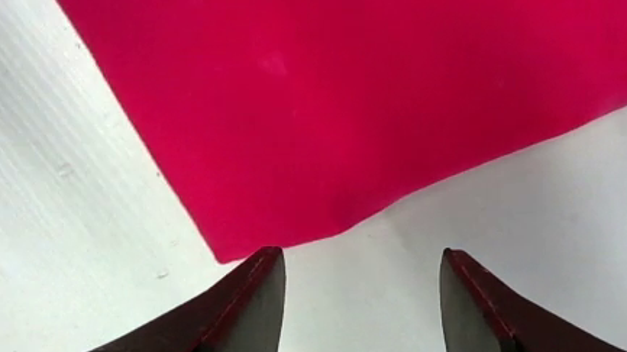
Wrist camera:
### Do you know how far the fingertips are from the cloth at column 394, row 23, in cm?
I estimate 7.4 centimeters.

